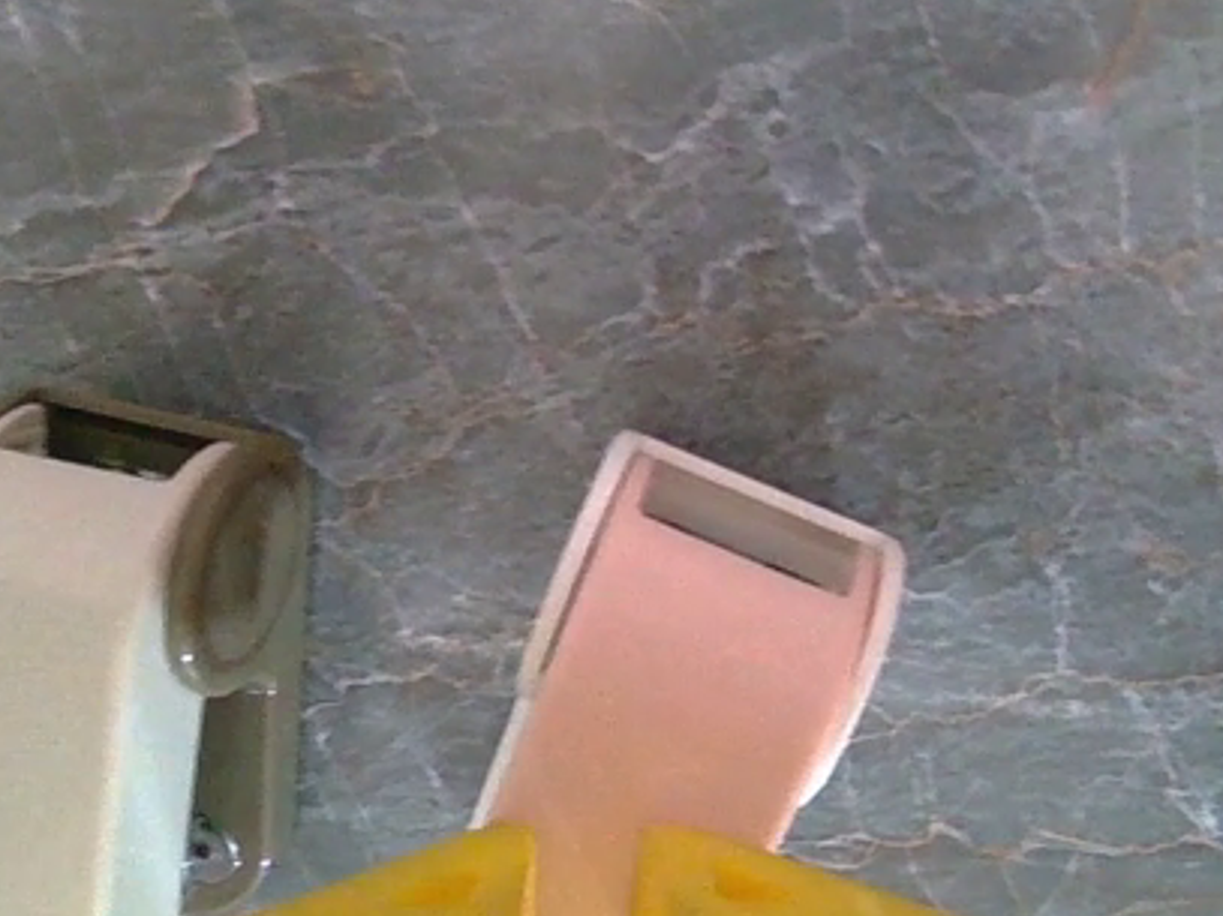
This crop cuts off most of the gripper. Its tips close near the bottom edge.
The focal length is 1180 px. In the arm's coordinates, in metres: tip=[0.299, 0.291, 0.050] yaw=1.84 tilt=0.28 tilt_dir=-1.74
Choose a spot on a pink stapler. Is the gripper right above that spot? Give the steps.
Pink stapler: at (710, 647)
Spot straight below the gripper: (599, 879)
Gap right in the image: about 0.007 m
Gap up in the image: about 0.019 m
Image right, in the arm's axes = (cos(yaw), sin(yaw)) = (cos(1.84), sin(1.84)) = (-0.266, 0.964)
Image up, in the arm's axes = (-sin(yaw), cos(yaw)) = (-0.964, -0.266)
Move = gap right * image right + gap up * image up = 0.007 * (-0.266, 0.964) + 0.019 * (-0.964, -0.266) = (-0.020, 0.002) m
Target = tip + move = (0.299, 0.291) + (-0.020, 0.002) = (0.279, 0.293) m
Length of the move = sqrt((-0.020)^2 + 0.002^2) = 0.02010 m
Lined up (within 0.02 m)? 0.02010 >= 0.02, so no
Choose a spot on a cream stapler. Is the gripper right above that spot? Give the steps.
Cream stapler: at (25, 779)
Spot straight below the gripper: (599, 879)
Gap right in the image: about -0.050 m
Gap up in the image: about 0.002 m
Image right, in the arm's axes = (cos(yaw), sin(yaw)) = (cos(1.84), sin(1.84)) = (-0.266, 0.964)
Image up, in the arm's axes = (-sin(yaw), cos(yaw)) = (-0.964, -0.266)
Move = gap right * image right + gap up * image up = -0.050 * (-0.266, 0.964) + 0.002 * (-0.964, -0.266) = (0.011, -0.049) m
Target = tip + move = (0.299, 0.291) + (0.011, -0.049) = (0.310, 0.242) m
Length of the move = sqrt(0.011^2 + (-0.049)^2) = 0.050 m
Lined up (within 0.02 m)? 0.050 >= 0.02, so no
